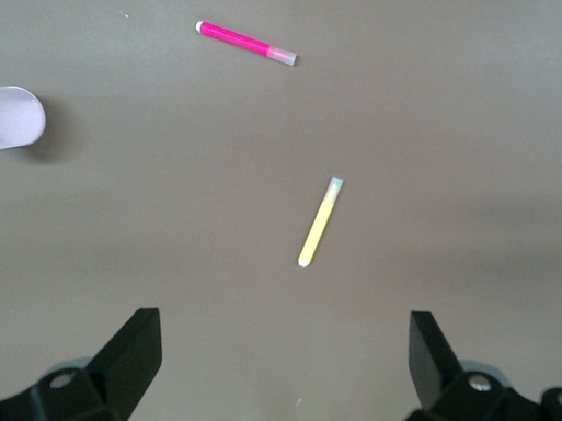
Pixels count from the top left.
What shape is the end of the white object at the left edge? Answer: The end of the white object is rounded.
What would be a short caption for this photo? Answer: Two markers on a grey surface
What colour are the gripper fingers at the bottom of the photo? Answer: Black
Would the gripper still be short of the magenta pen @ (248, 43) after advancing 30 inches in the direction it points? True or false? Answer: false
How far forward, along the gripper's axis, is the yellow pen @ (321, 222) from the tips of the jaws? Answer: 16.1 inches
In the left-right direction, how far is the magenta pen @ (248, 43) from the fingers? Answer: left 2.9 inches
